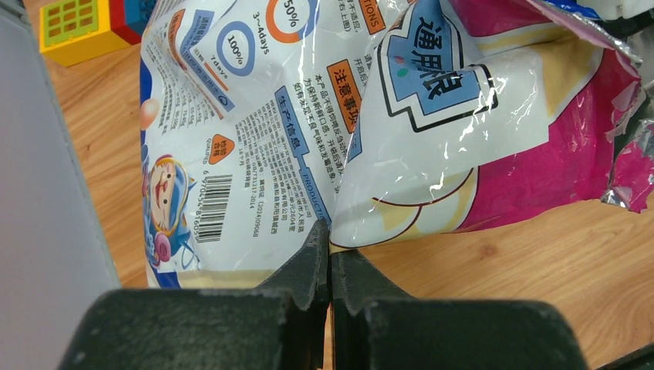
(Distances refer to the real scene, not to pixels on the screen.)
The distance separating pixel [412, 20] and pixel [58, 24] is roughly 0.47 m.
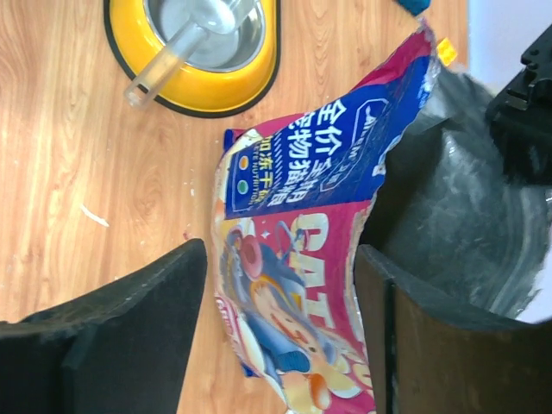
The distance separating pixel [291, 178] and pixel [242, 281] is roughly 0.09 m.
